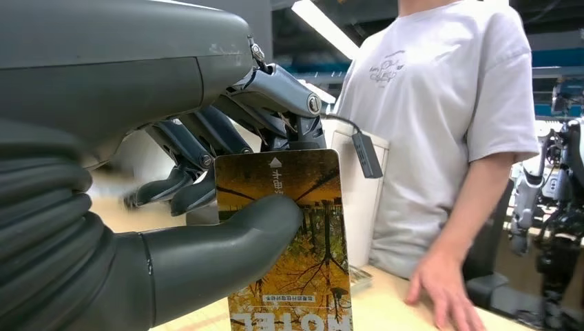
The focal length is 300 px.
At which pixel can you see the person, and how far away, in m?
(441, 125), 0.547 m

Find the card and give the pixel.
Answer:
[292, 250]

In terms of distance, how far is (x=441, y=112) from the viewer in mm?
546

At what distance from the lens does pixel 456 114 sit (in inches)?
21.34
